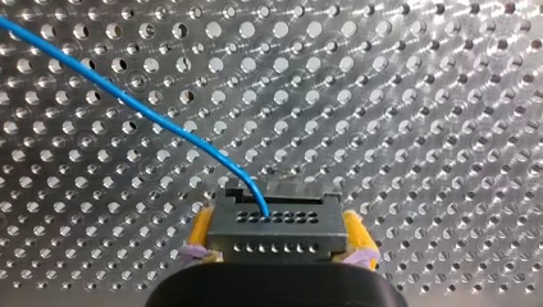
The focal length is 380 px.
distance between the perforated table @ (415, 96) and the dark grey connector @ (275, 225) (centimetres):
14.5
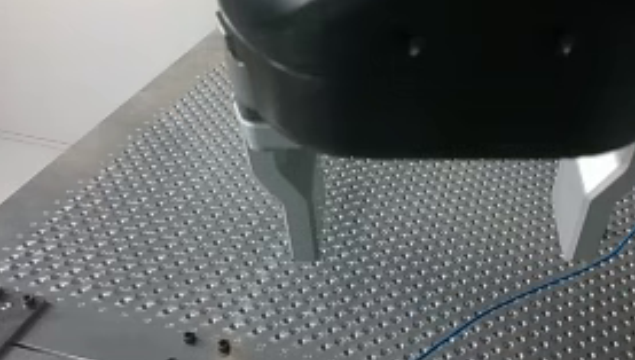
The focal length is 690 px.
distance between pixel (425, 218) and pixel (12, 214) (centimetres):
41.4
